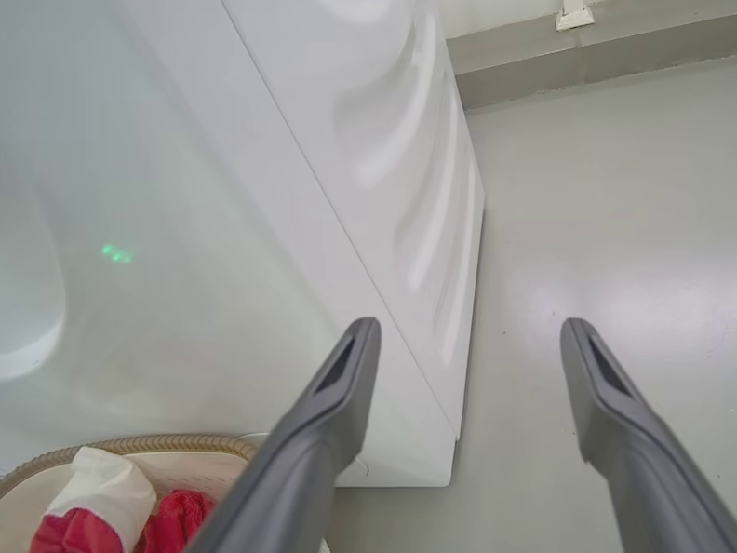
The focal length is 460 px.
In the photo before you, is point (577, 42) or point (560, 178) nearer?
point (560, 178)

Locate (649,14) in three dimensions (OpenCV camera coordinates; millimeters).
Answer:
(557, -530, 845)

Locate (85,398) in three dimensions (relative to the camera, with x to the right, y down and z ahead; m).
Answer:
(-0.205, 0.090, 0.370)

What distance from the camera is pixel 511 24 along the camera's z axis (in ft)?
3.430

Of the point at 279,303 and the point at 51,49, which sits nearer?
the point at 51,49

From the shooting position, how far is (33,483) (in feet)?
1.412

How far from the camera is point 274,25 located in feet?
0.724

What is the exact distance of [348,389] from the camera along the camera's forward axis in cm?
8.6

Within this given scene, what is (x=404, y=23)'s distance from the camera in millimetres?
412

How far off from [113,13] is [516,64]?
910 mm

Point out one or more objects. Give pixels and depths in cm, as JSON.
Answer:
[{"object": "low wall ledge", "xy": [697, 25], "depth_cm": 75.9}]

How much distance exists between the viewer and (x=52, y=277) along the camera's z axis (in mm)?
295

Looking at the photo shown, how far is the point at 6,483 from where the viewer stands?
425mm

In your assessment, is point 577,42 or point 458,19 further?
point 458,19

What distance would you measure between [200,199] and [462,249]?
1.215ft

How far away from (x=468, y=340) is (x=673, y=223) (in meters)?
0.315

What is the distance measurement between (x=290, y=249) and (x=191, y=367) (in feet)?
0.439

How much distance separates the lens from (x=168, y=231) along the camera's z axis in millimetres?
219
